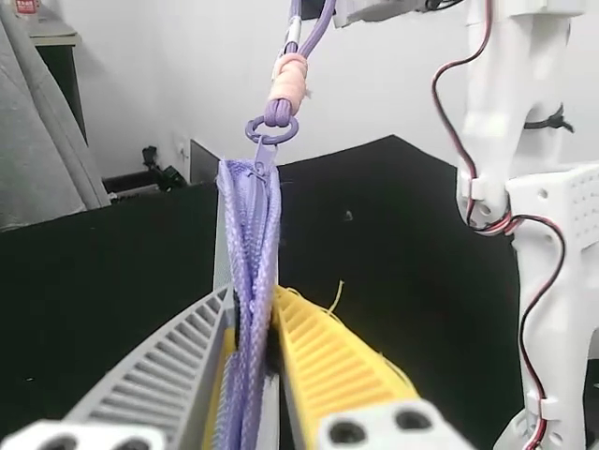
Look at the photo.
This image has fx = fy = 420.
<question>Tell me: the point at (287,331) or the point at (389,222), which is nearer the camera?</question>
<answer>The point at (287,331)</answer>
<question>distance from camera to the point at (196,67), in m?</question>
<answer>1.556 m</answer>
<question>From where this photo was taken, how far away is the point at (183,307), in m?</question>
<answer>0.455 m</answer>
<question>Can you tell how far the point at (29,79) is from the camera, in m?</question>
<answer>0.641 m</answer>
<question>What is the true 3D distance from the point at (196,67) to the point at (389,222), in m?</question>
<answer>1.175 m</answer>
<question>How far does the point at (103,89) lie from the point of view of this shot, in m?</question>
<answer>1.832 m</answer>
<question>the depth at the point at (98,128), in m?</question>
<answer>1.902 m</answer>
